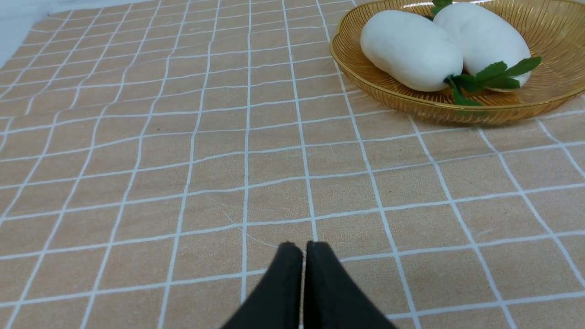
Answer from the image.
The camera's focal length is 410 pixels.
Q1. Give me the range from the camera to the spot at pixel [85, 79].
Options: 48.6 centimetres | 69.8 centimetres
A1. 48.6 centimetres

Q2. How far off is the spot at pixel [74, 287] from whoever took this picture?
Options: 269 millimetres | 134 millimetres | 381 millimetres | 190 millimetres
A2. 269 millimetres

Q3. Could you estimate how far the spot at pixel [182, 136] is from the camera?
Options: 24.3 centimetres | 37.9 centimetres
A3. 37.9 centimetres

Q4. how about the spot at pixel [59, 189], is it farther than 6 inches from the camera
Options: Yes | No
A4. Yes

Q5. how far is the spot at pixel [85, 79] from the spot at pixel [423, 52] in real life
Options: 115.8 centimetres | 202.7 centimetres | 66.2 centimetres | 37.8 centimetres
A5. 37.8 centimetres

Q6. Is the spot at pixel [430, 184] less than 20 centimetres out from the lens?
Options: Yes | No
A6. No

